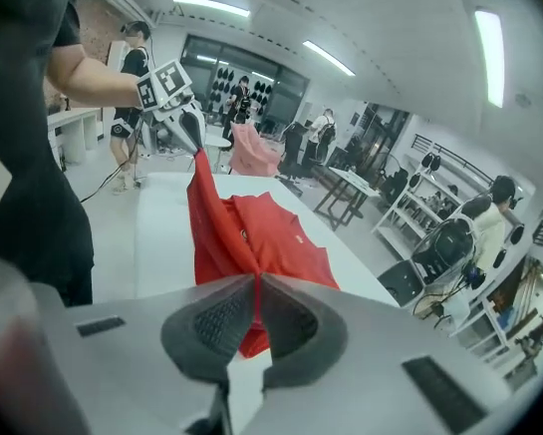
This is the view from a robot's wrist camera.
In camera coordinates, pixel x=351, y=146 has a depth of 16.4 ft.
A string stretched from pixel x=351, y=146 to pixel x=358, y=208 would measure 13.1 ft.
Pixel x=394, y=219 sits 9.2 ft from the camera.
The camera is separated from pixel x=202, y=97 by 9.7 ft.
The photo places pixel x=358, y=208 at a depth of 7.6 ft.
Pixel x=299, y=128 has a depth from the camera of 6.4 ft.
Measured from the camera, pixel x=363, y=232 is 8.5 ft away.
